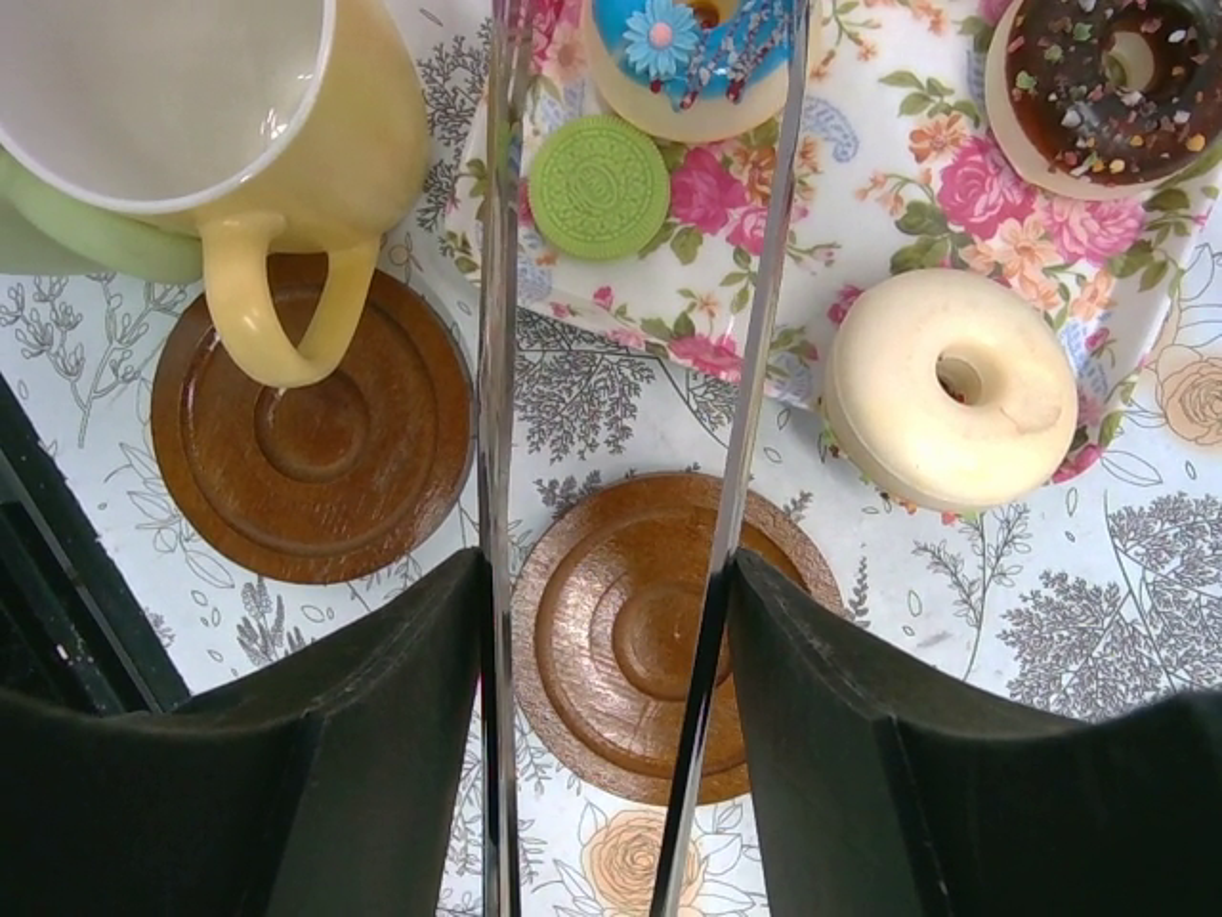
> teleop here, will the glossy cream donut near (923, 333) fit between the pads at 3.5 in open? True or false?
True.
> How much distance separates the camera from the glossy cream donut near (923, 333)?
8 in.
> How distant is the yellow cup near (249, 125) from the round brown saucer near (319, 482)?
4 in.
